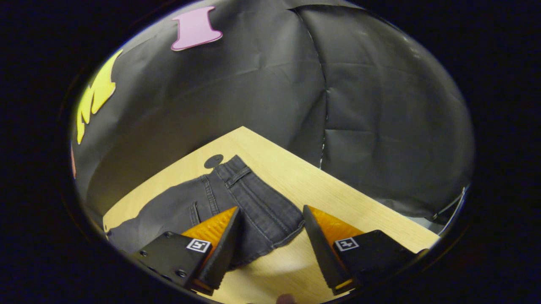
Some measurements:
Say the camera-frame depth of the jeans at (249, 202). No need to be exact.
0.17 meters, roughly.
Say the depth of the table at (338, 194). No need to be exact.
0.15 meters, roughly.
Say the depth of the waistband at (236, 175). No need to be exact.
0.22 meters, roughly.
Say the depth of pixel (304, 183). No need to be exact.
0.18 meters, roughly.
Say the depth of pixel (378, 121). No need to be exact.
0.41 meters, roughly.
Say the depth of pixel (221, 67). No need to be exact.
0.31 meters, roughly.
